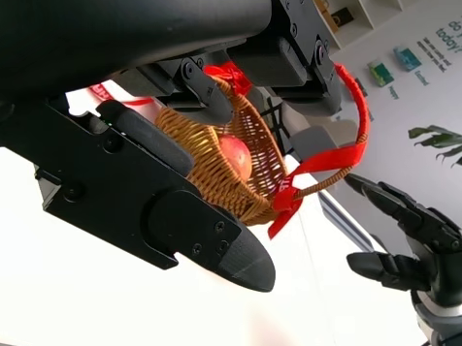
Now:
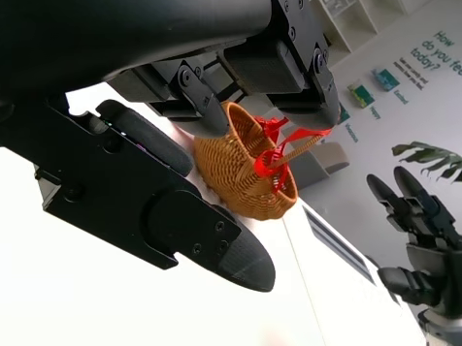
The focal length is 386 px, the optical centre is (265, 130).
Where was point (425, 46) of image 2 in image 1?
[452, 26]
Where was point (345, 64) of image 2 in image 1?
[365, 41]
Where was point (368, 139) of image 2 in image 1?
[384, 118]
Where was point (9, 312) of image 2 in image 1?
[16, 286]
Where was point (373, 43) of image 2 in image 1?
[396, 20]
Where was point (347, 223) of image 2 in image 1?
[356, 201]
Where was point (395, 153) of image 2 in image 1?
[411, 136]
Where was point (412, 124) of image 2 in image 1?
[431, 107]
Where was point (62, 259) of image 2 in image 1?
[71, 233]
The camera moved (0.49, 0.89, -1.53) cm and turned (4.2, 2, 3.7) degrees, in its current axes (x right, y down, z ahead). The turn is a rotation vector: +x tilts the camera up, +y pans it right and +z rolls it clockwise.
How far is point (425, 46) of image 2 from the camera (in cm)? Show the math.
Same point in image 1: (452, 26)
Lens distortion: small
Corrected for the turn = (452, 26) rotated by (-4.2, -2, -3.7) degrees = (427, 46)
Parallax in x = 427 - 425 = 2 px, too small to triangulate
Estimated depth ≈ 353.3 cm
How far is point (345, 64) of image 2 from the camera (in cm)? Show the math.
Same point in image 1: (365, 41)
Lens distortion: small
Corrected for the turn = (365, 41) rotated by (-4.2, -2, -3.7) degrees = (345, 65)
Parallax in y = 65 - 64 = 1 px, too small to triangulate
Estimated depth ≈ 396.3 cm
